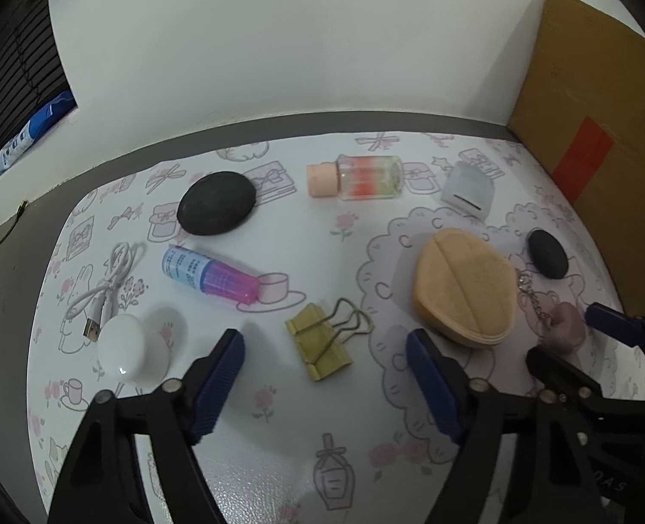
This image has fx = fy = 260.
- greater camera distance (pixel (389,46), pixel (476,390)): Pixel (389,46).
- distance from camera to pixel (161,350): 0.108 m.
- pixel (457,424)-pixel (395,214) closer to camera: Pixel (457,424).
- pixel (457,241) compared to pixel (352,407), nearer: Pixel (352,407).
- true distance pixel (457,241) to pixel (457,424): 0.096 m.
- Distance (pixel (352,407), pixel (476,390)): 0.056 m.
